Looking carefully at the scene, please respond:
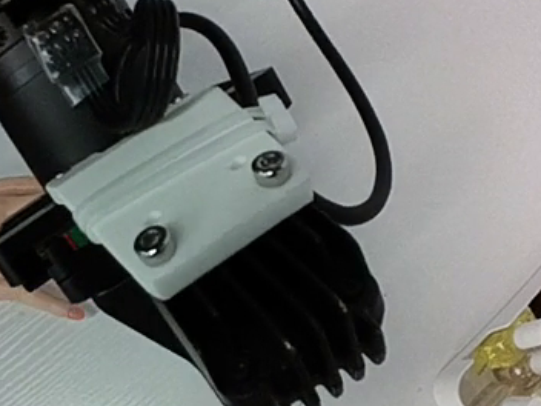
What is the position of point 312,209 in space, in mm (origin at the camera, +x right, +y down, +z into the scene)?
(8, 1, 97)

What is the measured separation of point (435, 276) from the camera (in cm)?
35.6

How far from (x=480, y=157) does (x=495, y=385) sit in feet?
0.560

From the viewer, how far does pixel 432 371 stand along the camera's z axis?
333 millimetres

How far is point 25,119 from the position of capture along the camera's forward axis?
0.141 meters

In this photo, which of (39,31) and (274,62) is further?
(274,62)

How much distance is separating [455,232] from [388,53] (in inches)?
6.06

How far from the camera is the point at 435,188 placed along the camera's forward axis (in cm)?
37.9

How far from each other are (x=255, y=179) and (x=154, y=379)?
0.828 feet

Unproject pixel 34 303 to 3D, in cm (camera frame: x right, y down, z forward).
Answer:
(-14.9, 6.4, 30.7)

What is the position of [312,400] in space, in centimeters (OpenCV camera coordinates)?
(0.8, 3.4, 8.8)

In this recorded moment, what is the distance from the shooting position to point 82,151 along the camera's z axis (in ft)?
0.469

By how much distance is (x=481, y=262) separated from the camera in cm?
36.4

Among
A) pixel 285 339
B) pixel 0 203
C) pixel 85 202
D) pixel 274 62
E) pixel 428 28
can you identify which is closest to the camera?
pixel 285 339

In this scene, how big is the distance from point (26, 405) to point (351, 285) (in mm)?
287

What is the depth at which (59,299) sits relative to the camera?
12.26 inches

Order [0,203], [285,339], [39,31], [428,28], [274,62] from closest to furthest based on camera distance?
1. [285,339]
2. [39,31]
3. [0,203]
4. [274,62]
5. [428,28]

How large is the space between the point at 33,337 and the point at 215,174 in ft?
0.888

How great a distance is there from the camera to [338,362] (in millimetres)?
89

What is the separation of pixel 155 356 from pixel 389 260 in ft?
0.551

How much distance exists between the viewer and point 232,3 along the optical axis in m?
0.418

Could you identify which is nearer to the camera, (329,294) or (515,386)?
(329,294)

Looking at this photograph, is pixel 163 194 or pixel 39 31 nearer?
pixel 163 194
